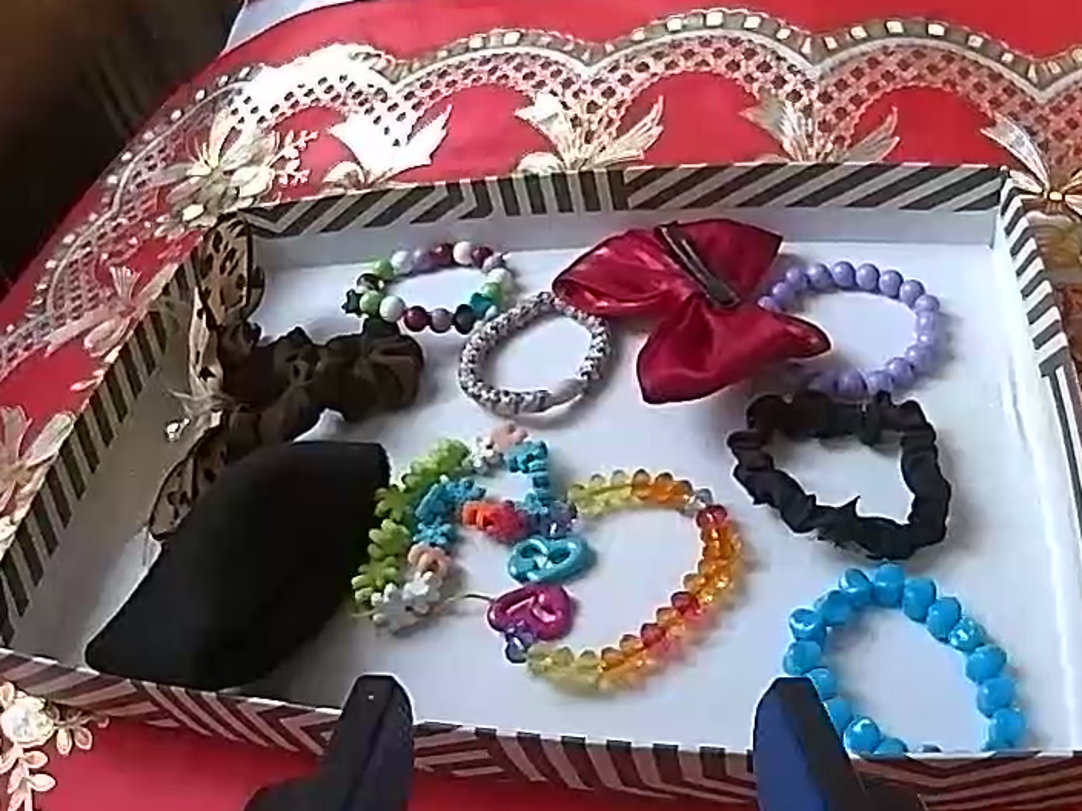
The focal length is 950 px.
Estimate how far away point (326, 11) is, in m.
0.511
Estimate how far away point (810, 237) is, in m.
0.351
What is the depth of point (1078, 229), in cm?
33.6
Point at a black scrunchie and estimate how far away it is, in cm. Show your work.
Pixel: (819, 418)
Edges: (733, 468), (948, 481)
Apparent span = sqrt((948 - 733)^2 + (481 - 468)^2) = 215 px
True span: about 6.3 cm
Distance from the camera = focal length * true span / apparent span = 950 * 6.3 / 215 = 27.8 cm
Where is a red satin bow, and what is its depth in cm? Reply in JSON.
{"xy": [692, 280], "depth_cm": 31.8}
